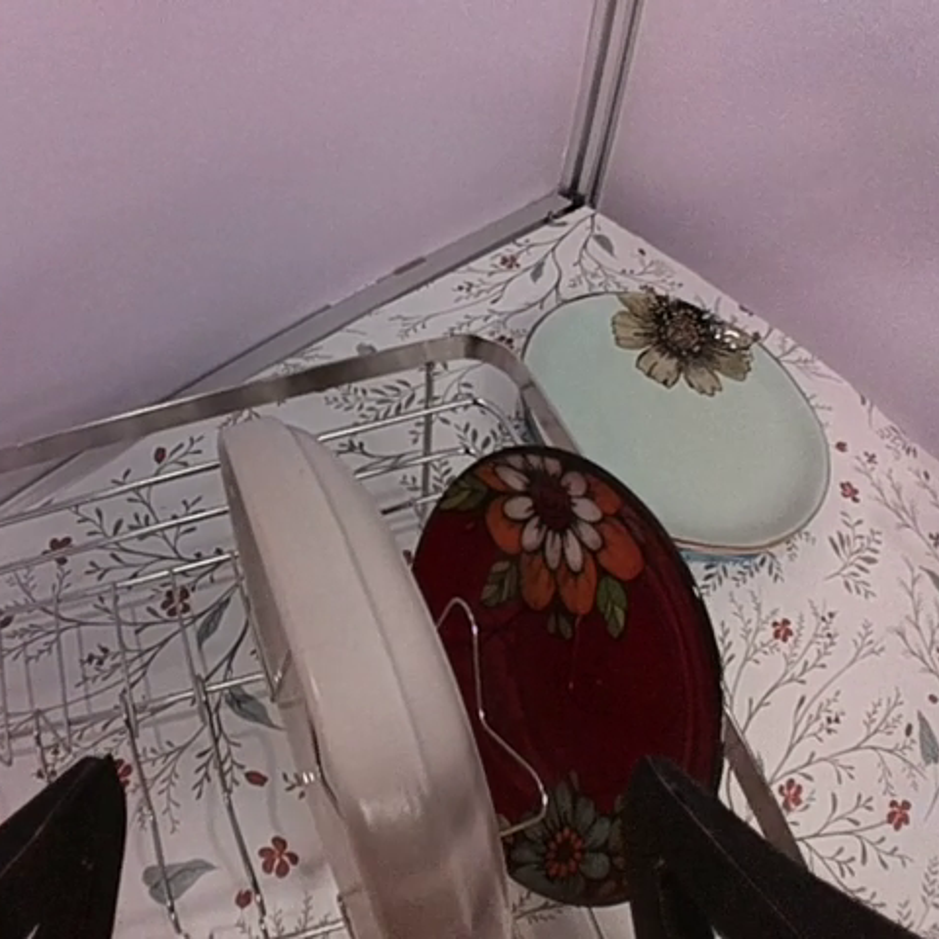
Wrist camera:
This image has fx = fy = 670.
Measure the gap from the fingertips to the white plate at (366, 695). Answer: Around 1.6 centimetres
Question for the scene: gripper goes 10 centimetres ahead in its facing direction — is the pale green plate at (726, 464) still beyond it? Yes or no? Answer: Yes
how far is the hand from the dark red plate at (601, 660) at the finger tips Answer: Around 12.1 centimetres
